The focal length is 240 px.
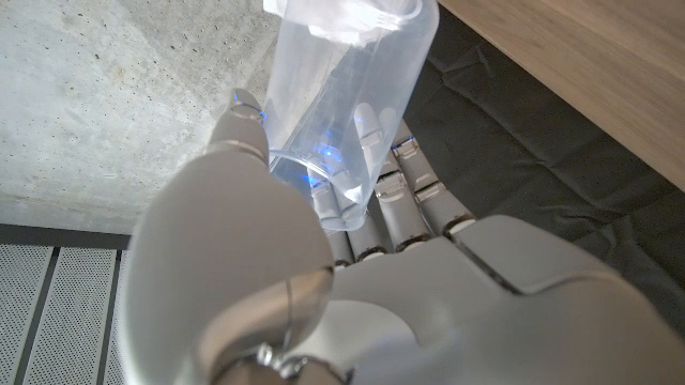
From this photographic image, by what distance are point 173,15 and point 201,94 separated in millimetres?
223

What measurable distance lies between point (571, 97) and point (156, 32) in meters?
0.963

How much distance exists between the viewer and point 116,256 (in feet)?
3.726

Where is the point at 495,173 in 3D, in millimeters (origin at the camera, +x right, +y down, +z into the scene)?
(296, -43, 447)

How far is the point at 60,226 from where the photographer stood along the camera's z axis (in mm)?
1031

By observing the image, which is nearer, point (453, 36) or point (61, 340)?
point (453, 36)

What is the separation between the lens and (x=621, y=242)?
0.325m

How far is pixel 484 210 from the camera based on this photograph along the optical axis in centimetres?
44.5

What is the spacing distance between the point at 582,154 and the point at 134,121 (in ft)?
3.883

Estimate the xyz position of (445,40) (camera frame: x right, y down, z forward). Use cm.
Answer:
(26.9, -36.3, 59.2)

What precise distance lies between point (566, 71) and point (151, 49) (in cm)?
96.3

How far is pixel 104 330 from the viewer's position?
38.07 inches

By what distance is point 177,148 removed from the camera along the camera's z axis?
951 mm

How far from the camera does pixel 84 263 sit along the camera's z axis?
3.434 ft

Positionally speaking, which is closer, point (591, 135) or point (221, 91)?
point (591, 135)

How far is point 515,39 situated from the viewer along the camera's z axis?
400 millimetres

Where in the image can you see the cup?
[348,96]

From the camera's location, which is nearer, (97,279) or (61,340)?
(61,340)
